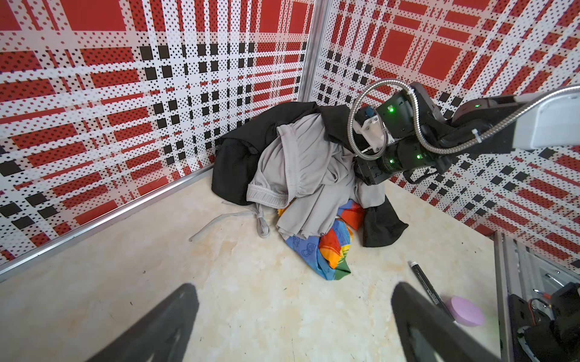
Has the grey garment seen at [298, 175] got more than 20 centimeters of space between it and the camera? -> Yes.
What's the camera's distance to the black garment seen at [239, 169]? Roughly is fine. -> 47 centimeters.
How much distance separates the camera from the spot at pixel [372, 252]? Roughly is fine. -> 47 centimeters.
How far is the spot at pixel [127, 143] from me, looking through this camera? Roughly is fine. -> 42 centimeters.
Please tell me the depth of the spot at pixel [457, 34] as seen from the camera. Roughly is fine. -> 48 centimeters.
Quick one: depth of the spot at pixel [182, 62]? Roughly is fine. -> 42 centimeters.
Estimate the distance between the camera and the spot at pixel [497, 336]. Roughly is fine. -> 39 centimeters.
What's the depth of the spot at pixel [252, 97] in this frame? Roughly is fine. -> 62 centimeters.
